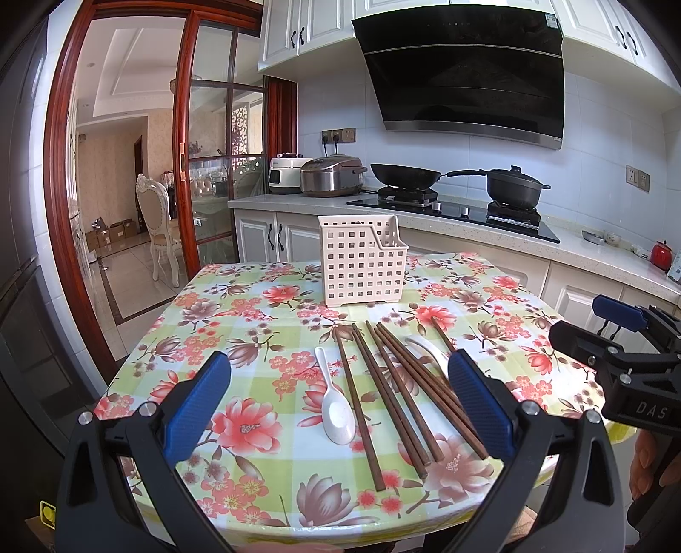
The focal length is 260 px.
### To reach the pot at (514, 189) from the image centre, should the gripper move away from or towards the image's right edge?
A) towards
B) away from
A)

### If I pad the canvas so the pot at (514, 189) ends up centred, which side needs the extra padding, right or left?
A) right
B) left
A)

